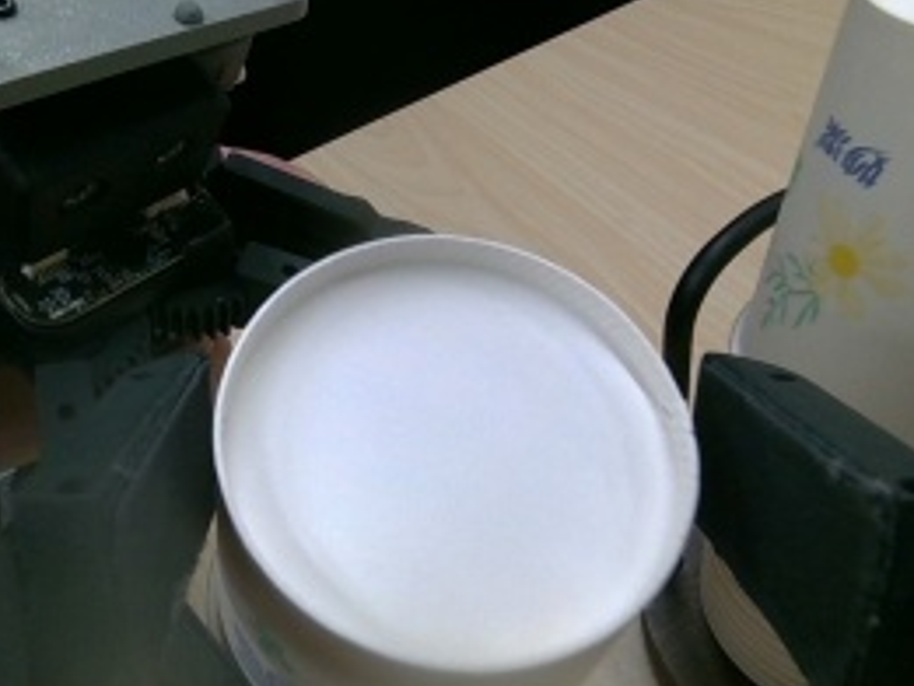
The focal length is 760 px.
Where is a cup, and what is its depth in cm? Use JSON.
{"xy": [453, 432], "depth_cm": 8.7}
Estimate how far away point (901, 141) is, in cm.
10.6
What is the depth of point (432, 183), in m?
0.44
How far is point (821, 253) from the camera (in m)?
0.12
